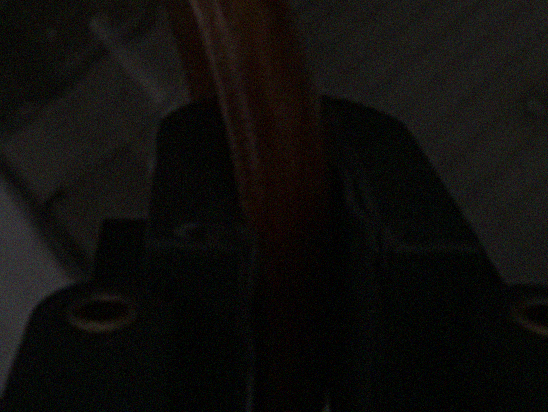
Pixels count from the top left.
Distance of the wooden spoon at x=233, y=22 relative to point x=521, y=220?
6.7 inches

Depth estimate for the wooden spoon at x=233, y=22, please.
3.4 inches

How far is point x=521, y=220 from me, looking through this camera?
9.5 inches

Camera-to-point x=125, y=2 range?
9.0 inches

